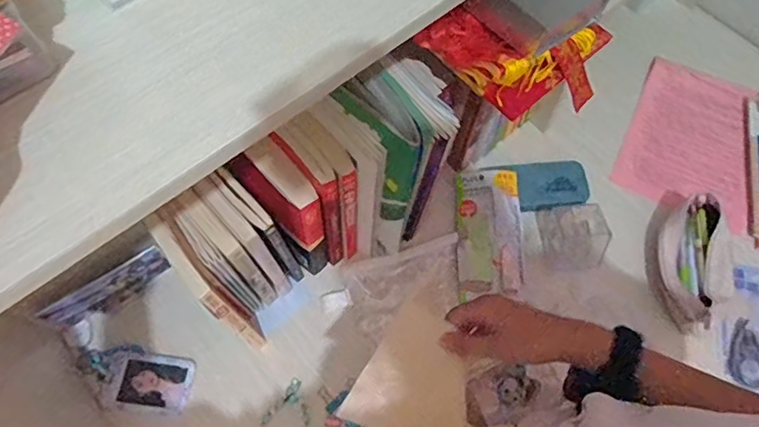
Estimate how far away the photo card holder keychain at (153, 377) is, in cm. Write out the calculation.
Edges: (105, 379), (190, 393)
Actual span ≈ 11.2 cm
Apparent span = sqrt((190 - 105)^2 + (393 - 379)^2) = 86 px
Focal length ≈ 560 px
Depth = focal length * actual span / apparent span = 560 * 11.2 / 86 = 72.9 cm
